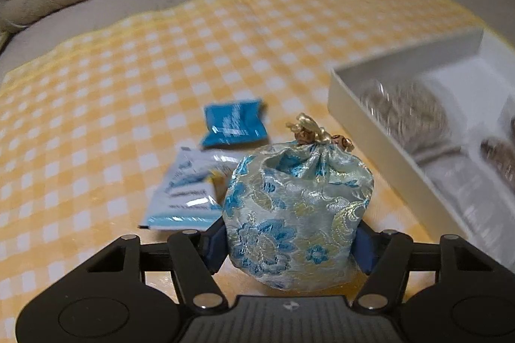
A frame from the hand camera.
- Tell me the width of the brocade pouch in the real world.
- 2.4 in
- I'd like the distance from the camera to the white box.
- 8.6 in
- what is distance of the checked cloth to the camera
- 11.5 in
